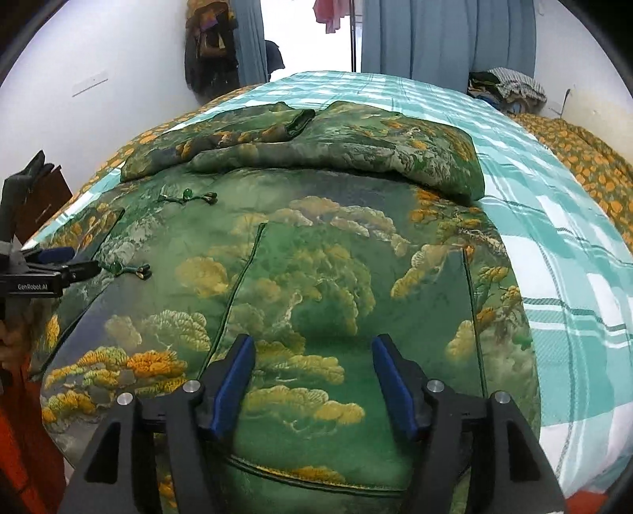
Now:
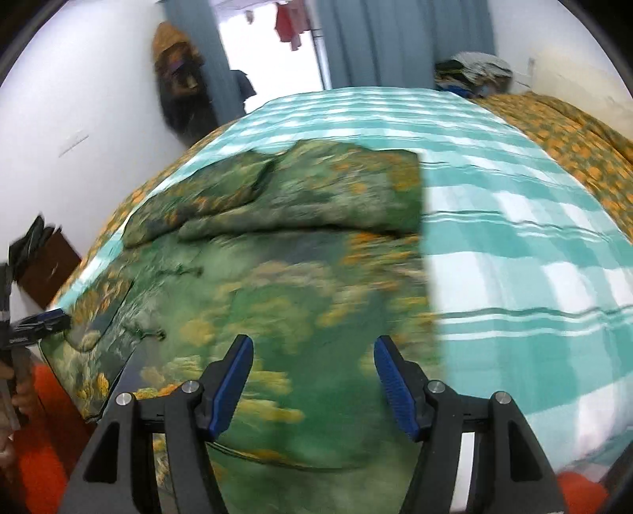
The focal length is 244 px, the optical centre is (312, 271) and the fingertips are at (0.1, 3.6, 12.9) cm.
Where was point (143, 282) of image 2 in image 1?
[135, 210]
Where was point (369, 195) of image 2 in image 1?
[432, 152]
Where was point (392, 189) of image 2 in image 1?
[453, 154]
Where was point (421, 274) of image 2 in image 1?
[499, 244]
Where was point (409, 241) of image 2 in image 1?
[473, 211]
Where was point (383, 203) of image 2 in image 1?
[449, 164]
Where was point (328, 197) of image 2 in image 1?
[386, 144]
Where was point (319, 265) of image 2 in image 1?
[378, 214]
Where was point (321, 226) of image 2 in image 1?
[377, 172]
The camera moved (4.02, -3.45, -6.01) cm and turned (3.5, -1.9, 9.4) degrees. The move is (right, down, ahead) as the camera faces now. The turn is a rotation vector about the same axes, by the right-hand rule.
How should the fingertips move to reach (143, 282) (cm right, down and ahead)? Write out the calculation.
Match in image 1: (135, 210)
Lens distortion: too large to triangulate
Estimated depth ≈ 26.0 cm
Right of the camera ≈ -21.9 cm
Down from the camera ≈ 1.4 cm
From the fingertips = (right, down, depth) − fingertips = (-21.9, 1.4, 26.0) − (0.1, 3.6, 12.9) = (-22.0, -2.2, 13.1) cm
Between the fingers? no
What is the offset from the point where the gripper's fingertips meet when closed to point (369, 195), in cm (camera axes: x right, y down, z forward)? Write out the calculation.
Match in image 1: (432, 152)
Lens distortion: too large to triangulate
Estimated depth ≈ 27.0 cm
Right of the camera ≈ 6.7 cm
Down from the camera ≈ -8.9 cm
From the fingertips = (right, down, depth) − fingertips = (6.7, -8.9, 27.0) − (0.1, 3.6, 12.9) = (6.6, -12.5, 14.1) cm
Between the fingers? no
